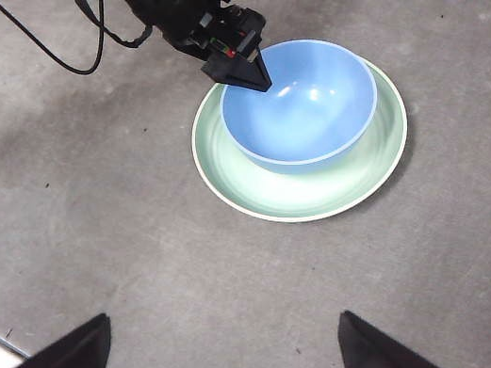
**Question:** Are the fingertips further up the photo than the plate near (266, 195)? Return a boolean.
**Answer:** False

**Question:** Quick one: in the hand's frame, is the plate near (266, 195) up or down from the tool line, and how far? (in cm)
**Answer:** Down: 4.8 cm

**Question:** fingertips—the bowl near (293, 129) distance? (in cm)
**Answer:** Approximately 33.6 cm

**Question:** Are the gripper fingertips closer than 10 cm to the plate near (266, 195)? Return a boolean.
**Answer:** False

